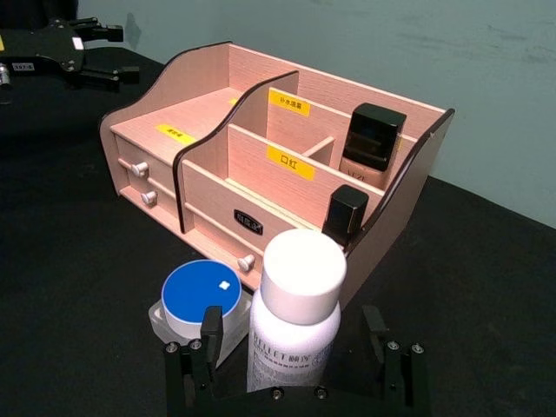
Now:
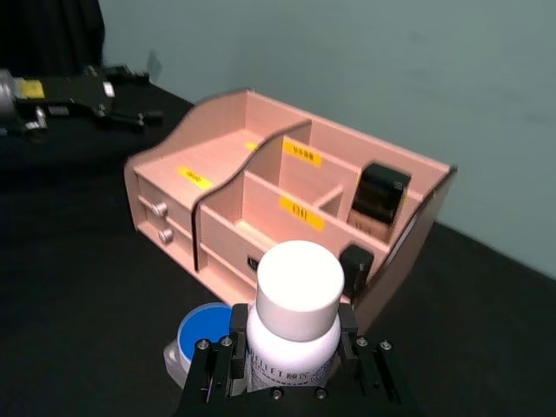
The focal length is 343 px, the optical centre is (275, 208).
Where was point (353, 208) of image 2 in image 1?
[344, 155]
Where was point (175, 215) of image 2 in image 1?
[157, 174]
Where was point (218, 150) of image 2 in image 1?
[201, 107]
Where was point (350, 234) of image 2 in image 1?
[342, 179]
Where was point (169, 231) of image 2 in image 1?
[153, 193]
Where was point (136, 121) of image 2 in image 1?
[110, 77]
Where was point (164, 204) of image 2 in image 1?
[145, 163]
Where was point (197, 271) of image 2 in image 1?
[184, 232]
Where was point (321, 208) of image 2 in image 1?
[311, 156]
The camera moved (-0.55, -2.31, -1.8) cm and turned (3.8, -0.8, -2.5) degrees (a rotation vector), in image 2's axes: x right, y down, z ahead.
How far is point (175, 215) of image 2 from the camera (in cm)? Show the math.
Match in image 1: (157, 174)
Lens distortion: small
Corrected for the turn = (157, 174) rotated by (-3.8, 0.8, 2.5) degrees = (164, 192)
Shift in y = 192 − 215 = -23 px
Pixels from centre = 192 − 208 = -16 px
Depth = (focal length × move down − pixels from centre × move ahead) / shift = (343 × (-2.31) − (-16) × (-1.8)) / (-23) = (-792.33 − 28.8) / (-23) = -821.13 / (-23) = 35.7 cm
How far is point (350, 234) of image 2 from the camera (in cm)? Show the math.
Match in image 1: (342, 179)
Lens distortion: small
Corrected for the turn = (342, 179) rotated by (-3.8, 0.8, 2.5) degrees = (347, 205)
Shift in y = 205 − 234 = -29 px
Pixels from centre = 205 − 208 = -3 px
Depth = (focal length × move down − pixels from centre × move ahead) / shift = (343 × (-2.31) − (-3) × (-1.8)) / (-29) = (-792.33 − 5.4) / (-29) = -797.73 / (-29) = 27.5 cm
